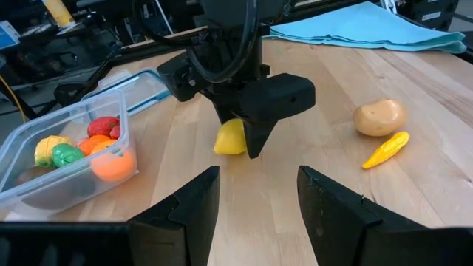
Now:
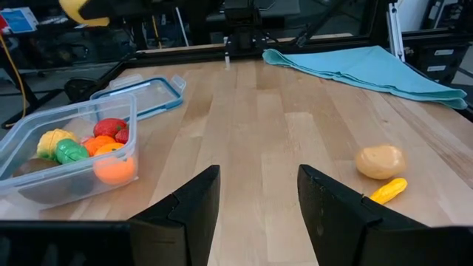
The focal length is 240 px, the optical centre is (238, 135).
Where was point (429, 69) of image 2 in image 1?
[423, 18]
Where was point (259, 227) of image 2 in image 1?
[264, 200]
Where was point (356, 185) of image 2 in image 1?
[358, 146]
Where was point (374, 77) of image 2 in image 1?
[366, 35]
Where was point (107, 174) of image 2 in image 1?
[106, 172]
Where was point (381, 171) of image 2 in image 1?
[381, 127]
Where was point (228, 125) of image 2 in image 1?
hidden
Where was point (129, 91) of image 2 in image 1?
[118, 88]
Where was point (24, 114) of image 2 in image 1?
hidden
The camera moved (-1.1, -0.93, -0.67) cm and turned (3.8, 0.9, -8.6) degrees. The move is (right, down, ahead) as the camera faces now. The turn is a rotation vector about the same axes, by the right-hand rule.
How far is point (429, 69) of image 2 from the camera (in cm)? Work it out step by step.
Match in image 1: (423, 18)
Lens distortion: small
Without the rotation = (423, 18) rotated by (-3.8, -0.9, 8.6) degrees = (426, 66)
Parallax in x = 426 − 429 = -3 px, too small to triangulate
Estimated depth ≈ 67.1 cm
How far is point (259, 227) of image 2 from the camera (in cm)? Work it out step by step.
Match in image 1: (264, 200)
Lens distortion: small
Without the rotation = (264, 200) rotated by (-3.8, -0.9, 8.6) degrees = (249, 220)
Parallax in x = 249 − 259 = -10 px
Pixels from centre = 249 − 238 = 11 px
Depth = (focal length × move right − pixels from centre × move ahead) ÷ parallax = (240 × (-1.1) − 11 × (-0.67)) ÷ (-10) = (-264 − (-7.37)) ÷ (-10) = -256.63 ÷ (-10) = 25.7 cm
